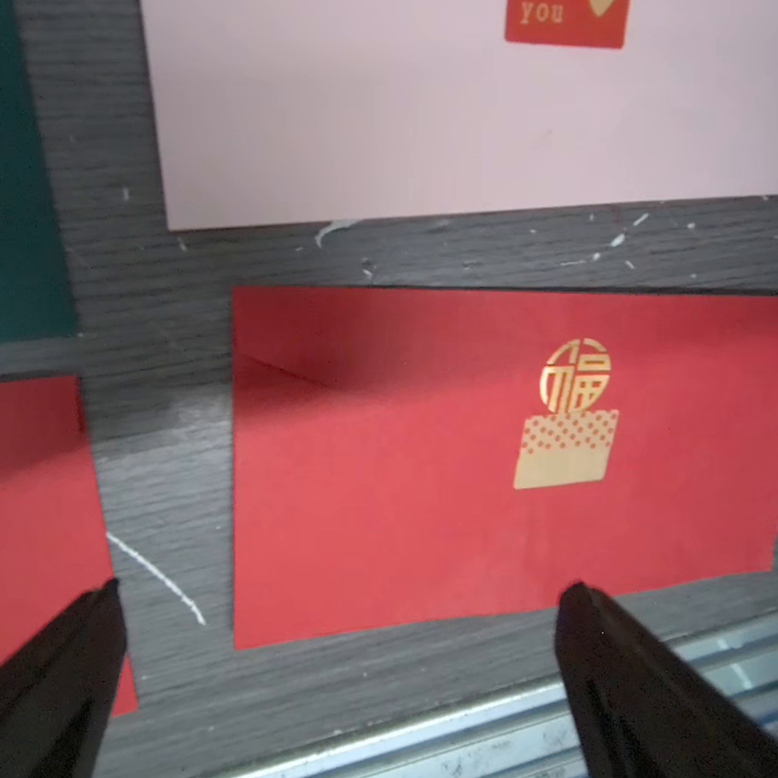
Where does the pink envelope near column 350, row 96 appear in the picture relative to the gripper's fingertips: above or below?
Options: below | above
above
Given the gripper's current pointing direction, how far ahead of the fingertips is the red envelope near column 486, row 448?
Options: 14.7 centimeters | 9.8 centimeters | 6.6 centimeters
6.6 centimeters
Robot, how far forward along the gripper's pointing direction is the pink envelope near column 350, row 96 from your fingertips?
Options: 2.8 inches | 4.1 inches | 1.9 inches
2.8 inches
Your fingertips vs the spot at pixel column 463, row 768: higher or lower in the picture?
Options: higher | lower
higher
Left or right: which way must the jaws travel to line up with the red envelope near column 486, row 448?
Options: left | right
right
